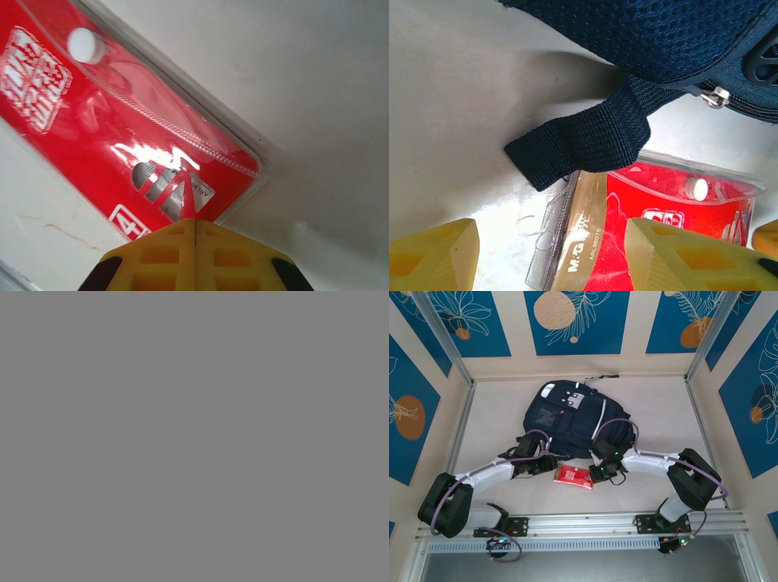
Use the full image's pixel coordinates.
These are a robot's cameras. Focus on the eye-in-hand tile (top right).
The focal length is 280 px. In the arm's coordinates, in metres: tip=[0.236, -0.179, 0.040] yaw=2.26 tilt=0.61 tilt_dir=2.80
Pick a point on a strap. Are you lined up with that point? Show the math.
Strap: at (580, 143)
Spot straight below the gripper: (519, 205)
Offset right in the image: about 0.019 m
Offset up in the image: about 0.026 m
Image right, in the arm's axes = (cos(yaw), sin(yaw)) = (cos(2.26), sin(2.26)) = (-0.636, 0.772)
Image up, in the arm's axes = (-sin(yaw), cos(yaw)) = (-0.772, -0.636)
Move = offset right * image right + offset up * image up = 0.019 * (-0.636, 0.772) + 0.026 * (-0.772, -0.636) = (-0.032, -0.002) m
New position = tip + move = (0.236, -0.179) + (-0.032, -0.002) = (0.204, -0.181) m
Length of the move = sqrt((-0.032)^2 + (-0.002)^2) = 0.032 m
Lined up (within 0.02 m)? 0.032 >= 0.02, so no
